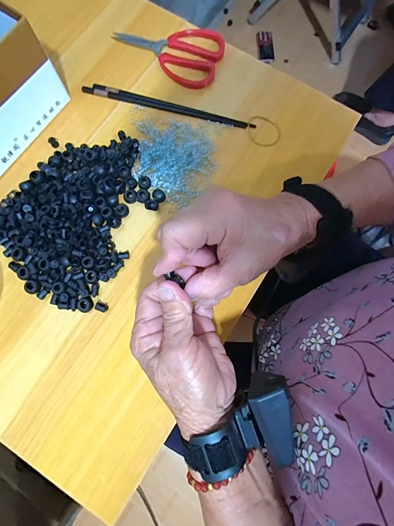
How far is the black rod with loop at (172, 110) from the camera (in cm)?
39.8
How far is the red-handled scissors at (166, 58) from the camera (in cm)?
41.5
